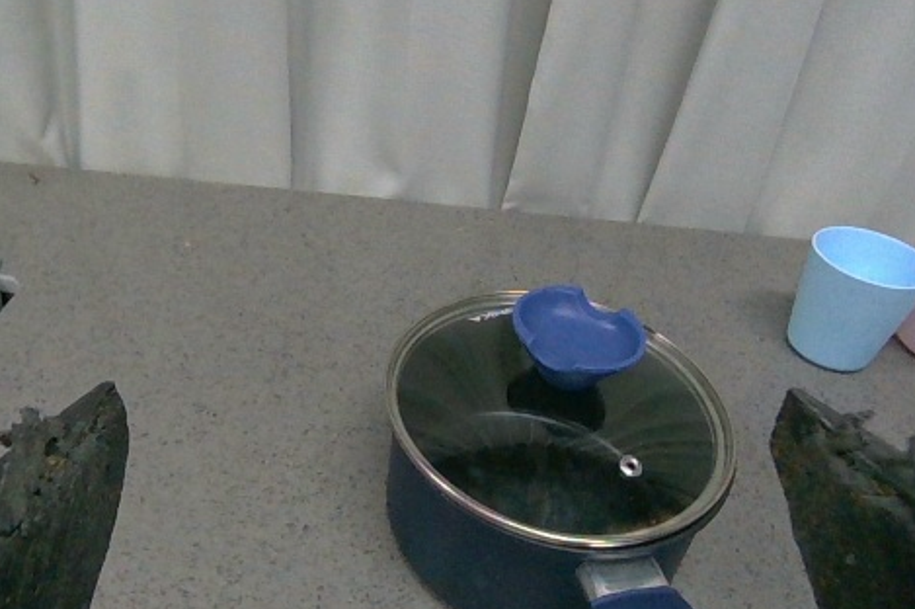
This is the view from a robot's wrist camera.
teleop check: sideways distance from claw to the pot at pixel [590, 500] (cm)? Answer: right 8.5 cm
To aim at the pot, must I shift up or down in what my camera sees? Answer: down
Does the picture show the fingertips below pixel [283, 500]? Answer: no
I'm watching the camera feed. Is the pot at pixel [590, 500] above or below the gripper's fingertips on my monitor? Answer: below
